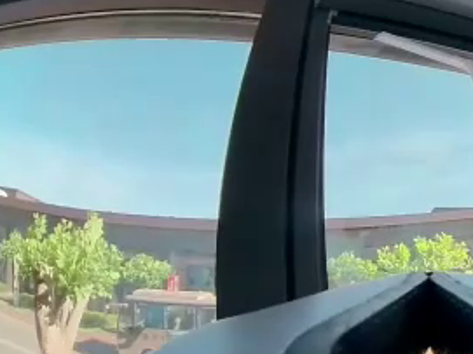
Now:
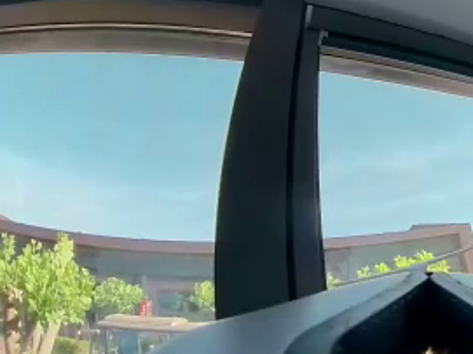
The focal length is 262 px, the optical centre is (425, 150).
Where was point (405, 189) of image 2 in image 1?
[415, 169]
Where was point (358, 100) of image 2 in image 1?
[369, 80]
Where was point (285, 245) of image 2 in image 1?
[282, 216]
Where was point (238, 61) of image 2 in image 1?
[247, 43]
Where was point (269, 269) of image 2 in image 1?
[265, 238]
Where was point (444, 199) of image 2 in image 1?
[454, 181]
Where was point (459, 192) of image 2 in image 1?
[471, 175]
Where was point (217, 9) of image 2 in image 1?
out of view
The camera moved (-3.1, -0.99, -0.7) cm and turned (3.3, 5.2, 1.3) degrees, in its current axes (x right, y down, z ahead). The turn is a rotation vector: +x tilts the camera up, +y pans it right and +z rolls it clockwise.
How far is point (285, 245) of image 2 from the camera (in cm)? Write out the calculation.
In image 1: (282, 216)
Lens distortion: too large to triangulate
Estimated depth ≈ 26.2 cm
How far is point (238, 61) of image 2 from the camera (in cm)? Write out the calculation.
In image 1: (247, 43)
Lens distortion: too large to triangulate
Estimated depth ≈ 48.0 cm
